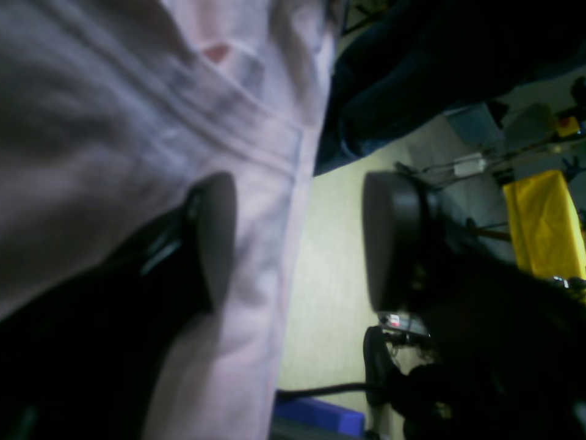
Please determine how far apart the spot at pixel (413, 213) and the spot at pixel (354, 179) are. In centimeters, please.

171.1

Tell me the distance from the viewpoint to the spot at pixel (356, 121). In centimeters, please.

87.2

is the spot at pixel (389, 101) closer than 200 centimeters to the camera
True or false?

True

